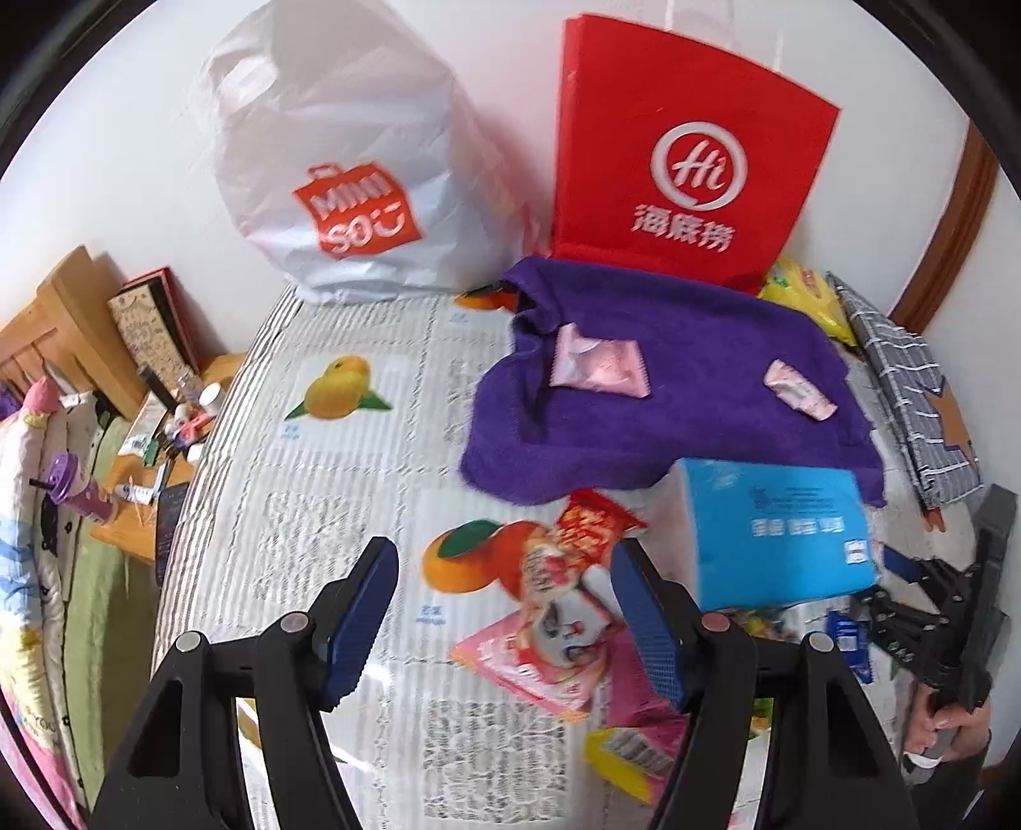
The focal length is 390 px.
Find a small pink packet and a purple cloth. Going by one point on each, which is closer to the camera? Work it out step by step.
Small pink packet: pixel (590, 364), depth: about 27.5 cm
Purple cloth: pixel (540, 442), depth: about 23.4 cm
Depths: 23.4 < 27.5
Closer: purple cloth
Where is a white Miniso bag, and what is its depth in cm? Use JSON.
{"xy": [356, 165], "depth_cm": 21.2}
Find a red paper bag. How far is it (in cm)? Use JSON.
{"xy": [689, 154], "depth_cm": 22.8}
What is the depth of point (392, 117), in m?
0.183
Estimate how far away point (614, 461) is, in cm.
22.2
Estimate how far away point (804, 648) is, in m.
0.059
